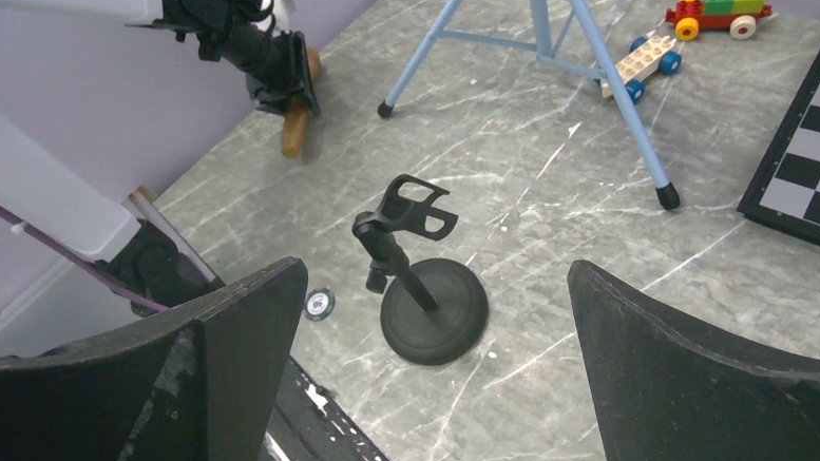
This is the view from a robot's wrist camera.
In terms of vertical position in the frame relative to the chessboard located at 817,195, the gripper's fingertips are further down.
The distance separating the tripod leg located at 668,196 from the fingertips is 393 millimeters.
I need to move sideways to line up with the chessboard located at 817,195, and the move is 349 millimeters right.
